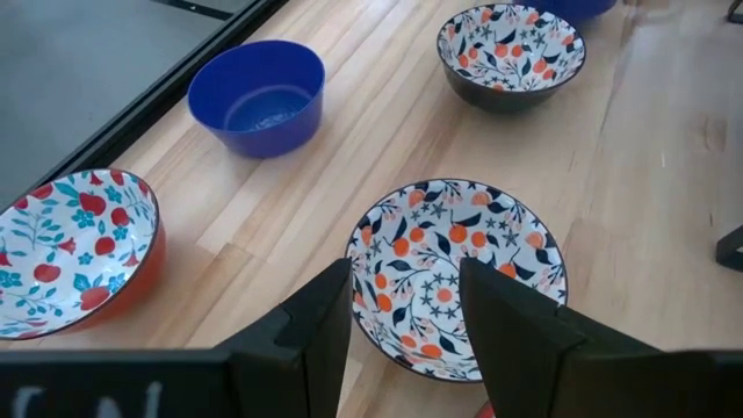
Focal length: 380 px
> Drag the blue bowl near (257, 87) horizontally toward the nearest side edge of the frame. Which of its sides is at the front, left or right?
Left.
> Gust hitting the patterned bowl near (512, 50) on its centre-facing side: would it move left or right in the photo?
Right.
